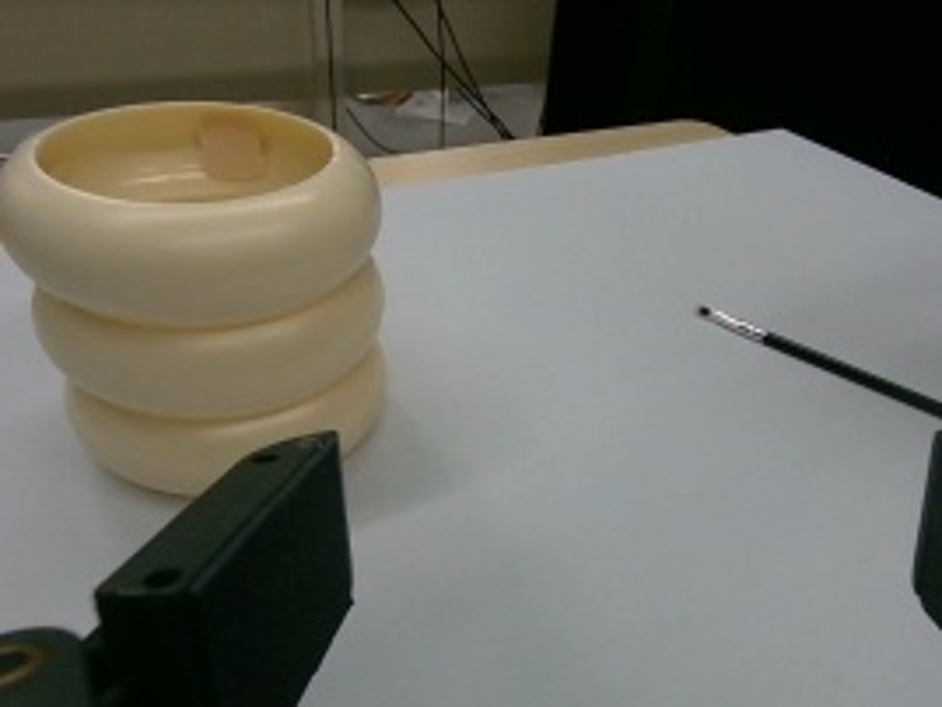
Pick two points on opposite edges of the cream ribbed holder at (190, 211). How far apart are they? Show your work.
Actual size: about 9.8 cm
Opposite edges: (35, 333), (373, 241)
Apparent size = sqrt((373 - 35)^2 + (333 - 241)^2) = 350 px
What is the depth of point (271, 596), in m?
0.07
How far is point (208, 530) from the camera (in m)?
0.07
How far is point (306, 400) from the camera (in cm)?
23.4
